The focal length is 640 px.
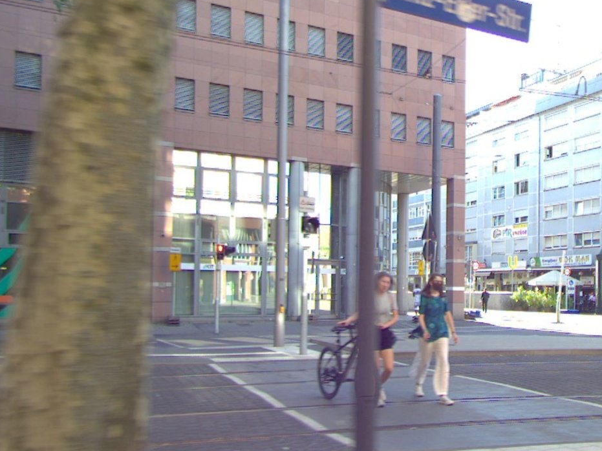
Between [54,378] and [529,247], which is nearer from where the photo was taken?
[54,378]

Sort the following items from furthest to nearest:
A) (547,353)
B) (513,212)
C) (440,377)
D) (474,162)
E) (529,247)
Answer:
(474,162) → (513,212) → (529,247) → (547,353) → (440,377)

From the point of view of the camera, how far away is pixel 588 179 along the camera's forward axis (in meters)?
53.5

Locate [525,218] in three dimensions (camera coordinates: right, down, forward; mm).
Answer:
(22402, -764, 61304)

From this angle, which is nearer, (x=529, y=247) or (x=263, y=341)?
(x=263, y=341)

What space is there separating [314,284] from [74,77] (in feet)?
89.4

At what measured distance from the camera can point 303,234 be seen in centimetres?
2975

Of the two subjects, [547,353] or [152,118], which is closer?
[152,118]

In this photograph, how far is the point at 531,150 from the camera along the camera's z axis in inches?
2401

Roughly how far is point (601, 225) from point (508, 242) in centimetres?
1277

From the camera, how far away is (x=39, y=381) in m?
9.94

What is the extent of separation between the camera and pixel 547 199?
58595mm

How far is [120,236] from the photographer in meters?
2.91

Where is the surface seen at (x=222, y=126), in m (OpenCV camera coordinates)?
(-3.13, -3.89, 27.66)

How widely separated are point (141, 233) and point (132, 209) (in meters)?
0.11

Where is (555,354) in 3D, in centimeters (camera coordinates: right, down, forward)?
(562, 273, 1325)

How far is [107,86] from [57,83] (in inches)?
7.2

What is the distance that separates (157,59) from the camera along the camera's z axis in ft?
9.96

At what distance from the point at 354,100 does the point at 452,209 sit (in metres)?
29.1

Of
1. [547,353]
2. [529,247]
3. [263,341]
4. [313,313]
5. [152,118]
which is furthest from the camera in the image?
[529,247]

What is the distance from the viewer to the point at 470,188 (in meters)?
70.9

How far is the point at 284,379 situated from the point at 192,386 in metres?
1.37

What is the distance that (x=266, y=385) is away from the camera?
929 centimetres
